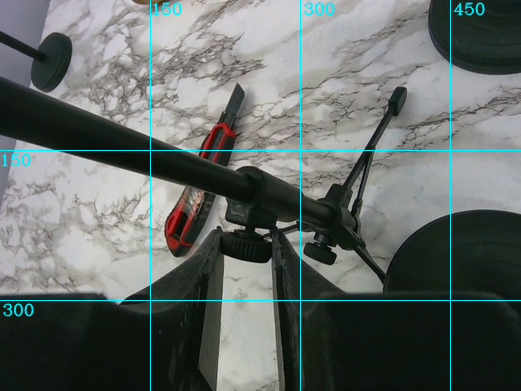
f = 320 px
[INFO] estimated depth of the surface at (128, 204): 40.7cm
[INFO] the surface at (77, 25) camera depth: 56.6cm
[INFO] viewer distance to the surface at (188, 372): 7.2cm
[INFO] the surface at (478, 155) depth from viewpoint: 22.3cm
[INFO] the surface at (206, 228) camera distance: 33.6cm
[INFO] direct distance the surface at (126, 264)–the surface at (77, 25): 46.0cm
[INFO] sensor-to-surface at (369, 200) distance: 25.6cm
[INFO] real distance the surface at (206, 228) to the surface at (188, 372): 26.7cm
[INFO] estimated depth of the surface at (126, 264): 39.0cm
